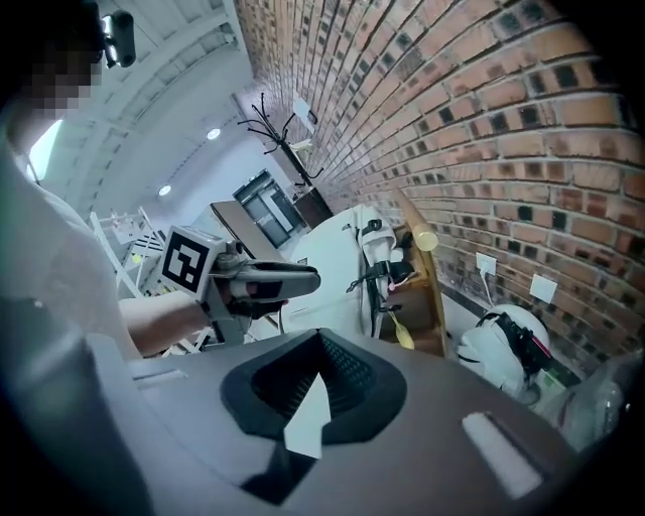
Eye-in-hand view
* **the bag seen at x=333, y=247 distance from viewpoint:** 39.6 cm
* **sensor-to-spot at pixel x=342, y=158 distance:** 100.7 cm
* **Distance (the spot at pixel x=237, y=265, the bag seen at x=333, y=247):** 25.8 cm
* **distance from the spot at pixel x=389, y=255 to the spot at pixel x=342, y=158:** 100.0 cm
